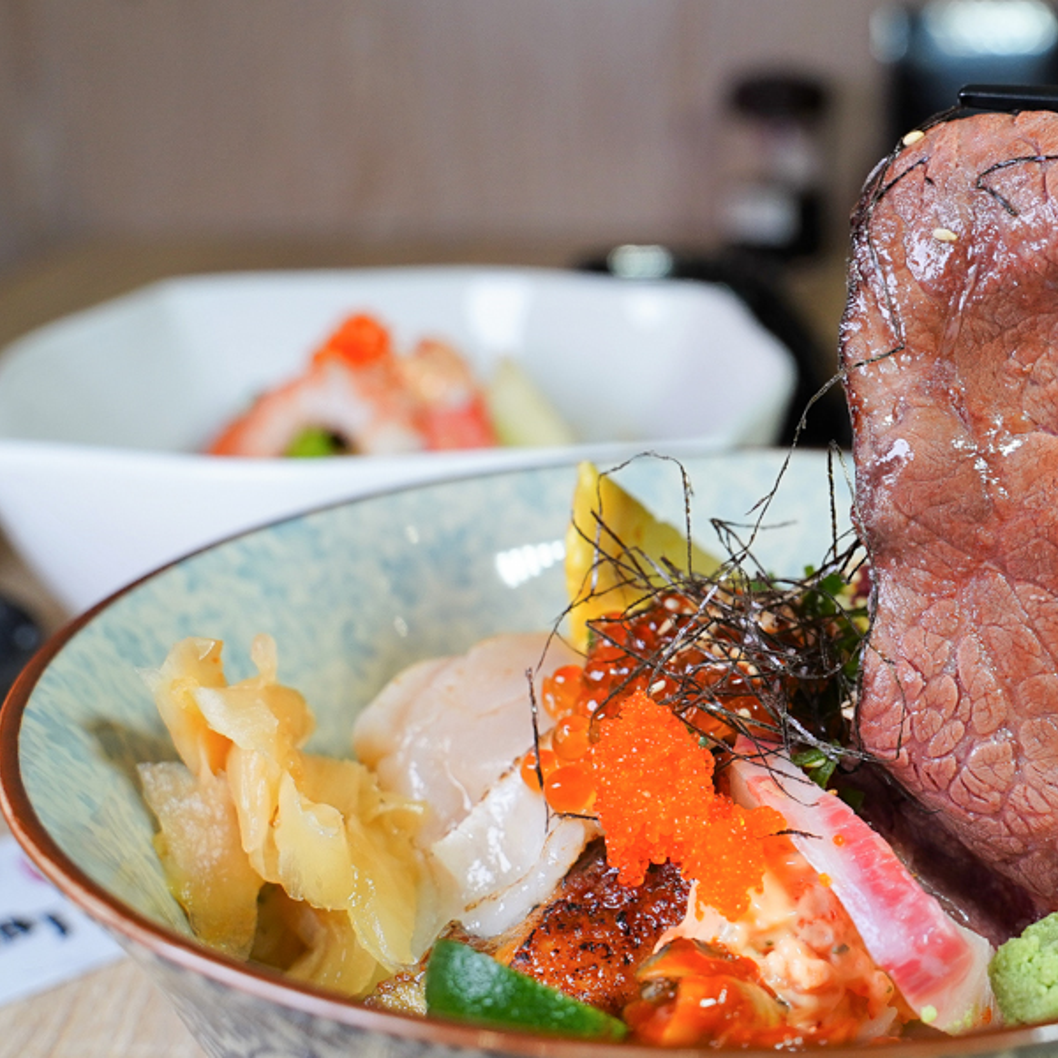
measured depth of the seared beef slice: 9 inches
the lime wedge depth: 9 inches
distance from the lime wedge at x=508, y=997 to the seared beef slice at x=1004, y=487: 3 inches
depth of point x=937, y=524: 9 inches
point x=381, y=658 ↔ point x=974, y=875 distance: 4 inches
